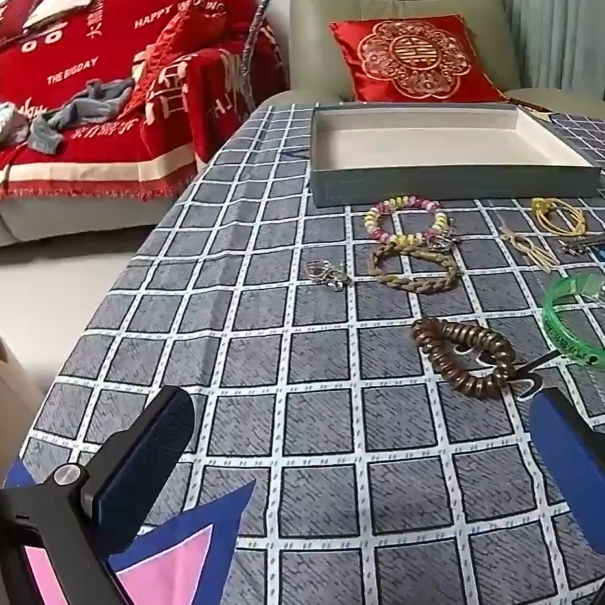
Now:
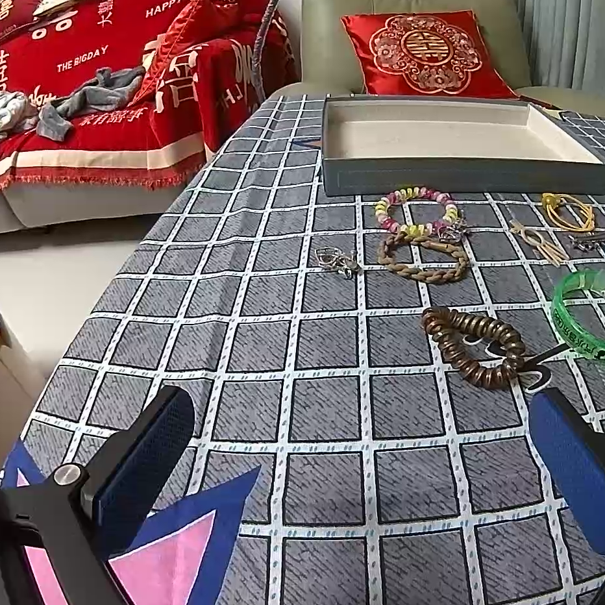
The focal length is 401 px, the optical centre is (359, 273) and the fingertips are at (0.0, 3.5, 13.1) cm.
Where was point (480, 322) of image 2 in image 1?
[470, 331]
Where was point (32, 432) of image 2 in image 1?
[31, 450]
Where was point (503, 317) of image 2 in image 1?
[494, 326]
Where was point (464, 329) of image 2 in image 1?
[454, 339]
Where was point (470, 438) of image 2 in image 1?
[462, 448]
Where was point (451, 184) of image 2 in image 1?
[440, 192]
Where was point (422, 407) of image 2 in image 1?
[414, 418]
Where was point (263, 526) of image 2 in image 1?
[260, 539]
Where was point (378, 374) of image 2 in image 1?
[370, 387]
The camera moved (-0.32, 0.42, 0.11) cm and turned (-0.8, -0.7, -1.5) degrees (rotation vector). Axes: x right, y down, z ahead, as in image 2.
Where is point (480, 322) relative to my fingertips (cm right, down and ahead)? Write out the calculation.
Match in image 1: (470, 331)
Lens distortion: small
Corrected for the turn = (470, 331) rotated by (0.8, 0.7, 1.5) degrees = (474, 328)
Shift in x = 474 - 480 = -6 px, too small to triangulate
Depth ≈ 21.3 cm
Right of the camera ≈ 6.7 cm
Down from the camera ≈ 2.7 cm
Offset = (right, down, depth) - fingertips = (6.7, 2.7, 21.3) - (0.0, 3.5, 13.1) = (6.7, -0.8, 8.2) cm
Between the fingers? no
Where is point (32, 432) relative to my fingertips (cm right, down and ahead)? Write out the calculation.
Match in image 1: (31, 450)
Lens distortion: too large to triangulate
Depth ≈ 15.7 cm
Right of the camera ≈ -18.5 cm
Down from the camera ≈ 8.9 cm
Offset = (right, down, depth) - fingertips = (-18.5, 8.9, 15.7) - (0.0, 3.5, 13.1) = (-18.5, 5.4, 2.6) cm
Between the fingers? no
